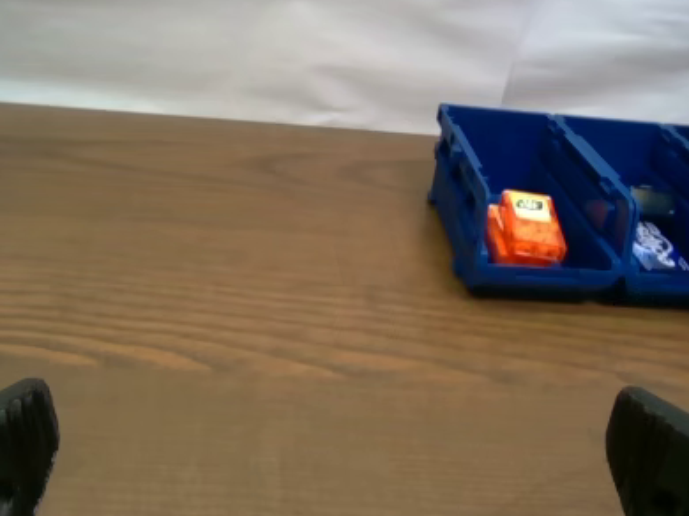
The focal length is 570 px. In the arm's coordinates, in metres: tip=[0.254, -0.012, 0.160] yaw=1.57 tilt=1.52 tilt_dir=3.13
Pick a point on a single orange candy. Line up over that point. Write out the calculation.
Single orange candy: pixel (529, 228)
Spot straight below the gripper: below the picture
Offset right in the picture ~ 0.140 m
Offset up in the picture ~ 0.275 m
Picture right, in the arm's axes = (cos(yaw), sin(yaw)) = (cos(1.57), sin(1.57)) = (0.001, 1.000)
Picture up, in the arm's axes = (-sin(yaw), cos(yaw)) = (-1.000, 0.001)
Move = offset right * picture right + offset up * picture up = 0.140 * (0.001, 1.000) + 0.275 * (-1.000, 0.001) = (-0.275, 0.140) m
Target = tip + move = (0.254, -0.012) + (-0.275, 0.140) = (-0.021, 0.128) m
Distance to move = sqrt((-0.275)**2 + 0.140**2) = 0.309 m
Lined up already (within 0.02 m)? 0.309 >= 0.02, so no
